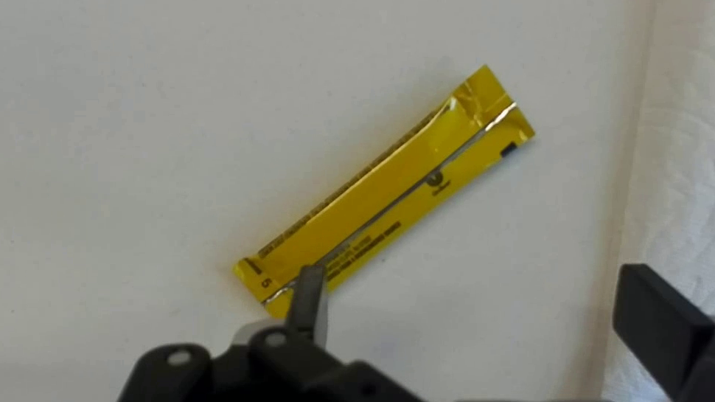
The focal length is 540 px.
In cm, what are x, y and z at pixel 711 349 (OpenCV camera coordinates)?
(7.0, 2.9, 10.4)

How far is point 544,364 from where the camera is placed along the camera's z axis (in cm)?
19.7

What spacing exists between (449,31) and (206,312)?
4.88 inches

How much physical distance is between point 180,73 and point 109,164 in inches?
1.46

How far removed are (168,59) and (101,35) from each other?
0.021 metres

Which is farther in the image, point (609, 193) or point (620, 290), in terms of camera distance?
point (609, 193)

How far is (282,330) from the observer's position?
0.118 metres

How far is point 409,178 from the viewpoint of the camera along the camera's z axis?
176 millimetres

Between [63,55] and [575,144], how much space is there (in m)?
0.167

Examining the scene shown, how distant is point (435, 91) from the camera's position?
17.8cm

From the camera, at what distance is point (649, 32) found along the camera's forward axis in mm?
178

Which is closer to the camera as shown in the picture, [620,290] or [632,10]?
[620,290]

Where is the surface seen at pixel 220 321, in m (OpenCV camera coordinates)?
(-0.047, 0.042, 0.187)

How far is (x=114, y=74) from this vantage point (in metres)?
0.172

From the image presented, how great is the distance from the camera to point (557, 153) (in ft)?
0.602

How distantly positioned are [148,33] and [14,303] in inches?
3.93

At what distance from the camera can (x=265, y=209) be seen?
0.595ft

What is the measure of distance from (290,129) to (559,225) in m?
0.099

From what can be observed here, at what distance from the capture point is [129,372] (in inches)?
7.43

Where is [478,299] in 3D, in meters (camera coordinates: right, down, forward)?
(0.043, 0.035, 0.191)

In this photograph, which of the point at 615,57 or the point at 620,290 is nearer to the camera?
the point at 620,290
